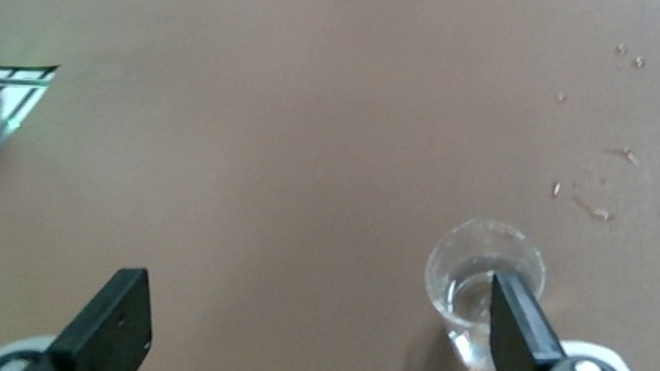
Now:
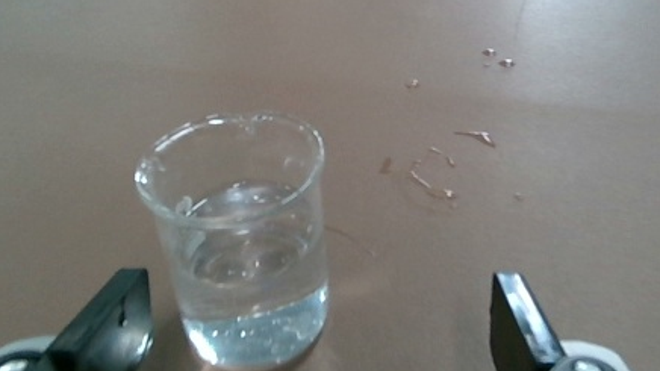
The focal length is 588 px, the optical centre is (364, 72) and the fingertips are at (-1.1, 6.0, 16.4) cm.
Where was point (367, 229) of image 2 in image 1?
[550, 253]
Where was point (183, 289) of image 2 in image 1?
[449, 322]
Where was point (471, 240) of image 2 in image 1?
[629, 257]
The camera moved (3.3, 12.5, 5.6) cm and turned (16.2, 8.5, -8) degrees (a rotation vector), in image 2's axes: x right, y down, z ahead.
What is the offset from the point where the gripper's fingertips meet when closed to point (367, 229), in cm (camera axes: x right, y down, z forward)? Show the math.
In image 1: (550, 253)
Lens distortion: small
Corrected for the turn = (550, 253) rotated by (-16.2, -8.5, 8) degrees = (435, 470)
Disparity in y = 470 - 229 = 241 px
Pixels from centre = 470 - 72 = 398 px
Depth = (focal length * move down - pixels from centre * move ahead) / disparity = (588 * 12.5 - 398 * 5.6) / 241 = (7350 - 2228.8) / 241 = 5121.2 / 241 = 21.2 cm
Right of the camera = (x - centre x) * depth / focal length = (367 - 364) * 21.2 / 588 = 0.1 cm
Down from the camera = (y - centre y) * depth / focal length = (229 - 72) * 21.2 / 588 = 5.7 cm
Offset = (right, down, depth) - fingertips = (0.1, 5.7, 21.2) - (-1.1, 6.0, 16.4) = (1.2, -0.3, 4.8) cm
Between the fingers? no
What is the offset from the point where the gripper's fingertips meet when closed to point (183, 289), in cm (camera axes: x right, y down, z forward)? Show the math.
In image 1: (449, 322)
Lens distortion: small
Corrected for the turn = (449, 322) rotated by (-16.2, -8.5, 8) degrees = (313, 554)
Disparity in y = 554 - 289 = 265 px
Pixels from centre = 554 - 72 = 482 px
Depth = (focal length * move down - pixels from centre * move ahead) / disparity = (588 * 12.5 - 482 * 5.6) / 265 = (7350 - 2699.2) / 265 = 4650.8 / 265 = 17.6 cm
Right of the camera = (x - centre x) * depth / focal length = (183 - 364) * 17.6 / 588 = -5.4 cm
Down from the camera = (y - centre y) * depth / focal length = (289 - 72) * 17.6 / 588 = 6.5 cm
Offset = (right, down, depth) - fingertips = (-5.4, 6.5, 17.6) - (-1.1, 6.0, 16.4) = (-4.3, 0.5, 1.2) cm
Between the fingers? maybe
